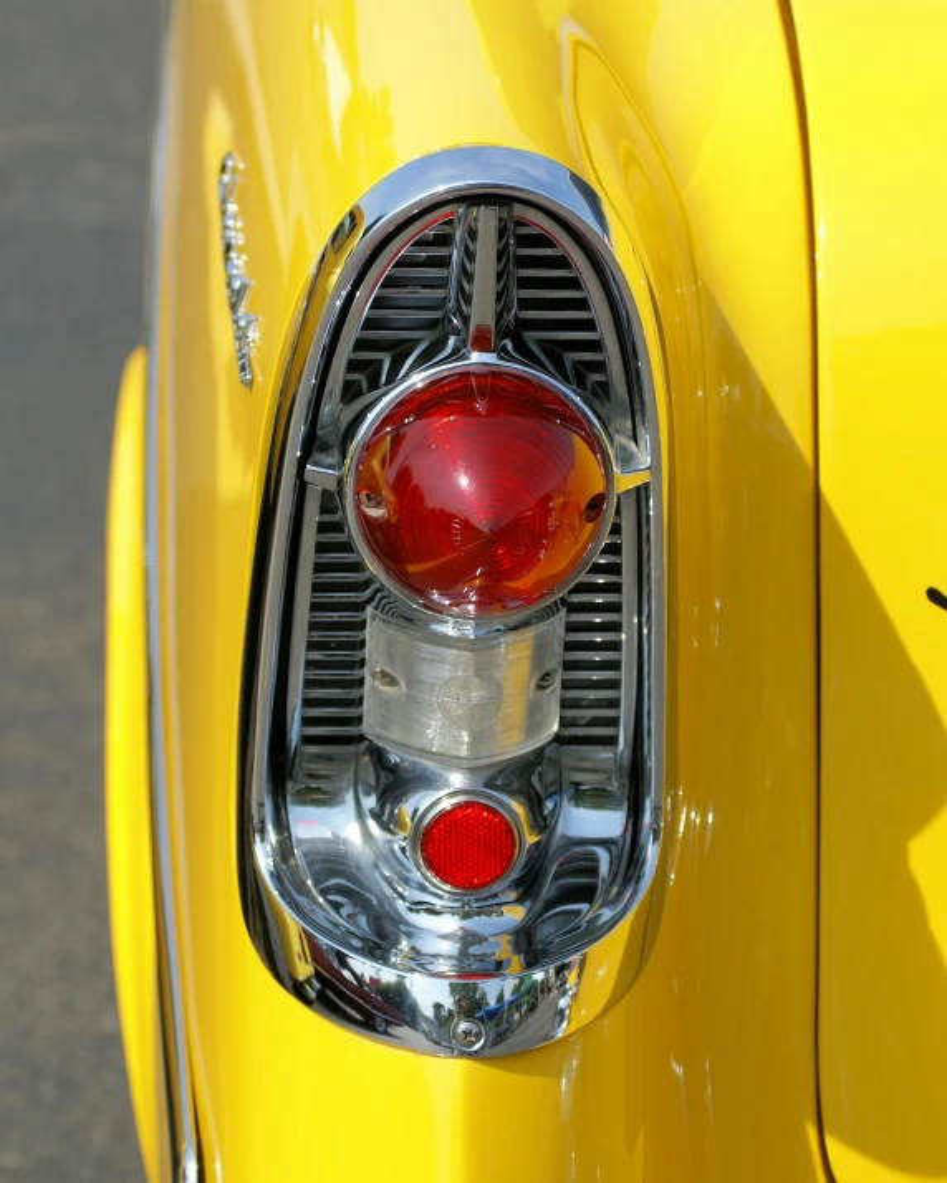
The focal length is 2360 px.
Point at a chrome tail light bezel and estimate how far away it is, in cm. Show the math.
Pixel: (278, 551)
Edge pixels: (404, 1041), (457, 154)
Size in pixels = sqrt((457 - 404)^2 + (1041 - 154)^2) = 889 px
Physical size ≈ 30.6 cm
Depth = focal length * physical size / size in pixels = 2360 * 30.6 / 889 = 81.2 cm
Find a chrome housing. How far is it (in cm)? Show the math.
Pixel: (326, 591)
Edge pixels: (426, 1048), (479, 148)
Size in pixels = sqrt((479 - 426)^2 + (1048 - 148)^2) = 902 px
Physical size ≈ 31.3 cm
Depth = focal length * physical size / size in pixels = 2360 * 31.3 / 902 = 81.9 cm
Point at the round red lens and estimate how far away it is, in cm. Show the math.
Pixel: (479, 493)
Edge pixels: (356, 520), (605, 464)
Size in pixels = sqrt((605 - 356)^2 + (520 - 464)^2) = 255 px
Physical size ≈ 8.4 cm
Depth = focal length * physical size / size in pixels = 2360 * 8.4 / 255 = 77.7 cm
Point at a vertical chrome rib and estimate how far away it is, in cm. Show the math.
Pixel: (484, 283)
Edge pixels: (480, 351), (487, 205)
Size in pixels = sqrt((487 - 480)^2 + (351 - 205)^2) = 146 px
Physical size ≈ 4.8 cm
Depth = focal length * physical size / size in pixels = 2360 * 4.8 / 146 = 77.6 cm
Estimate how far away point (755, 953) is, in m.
0.861
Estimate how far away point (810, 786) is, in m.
0.867
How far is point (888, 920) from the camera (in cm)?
86.6
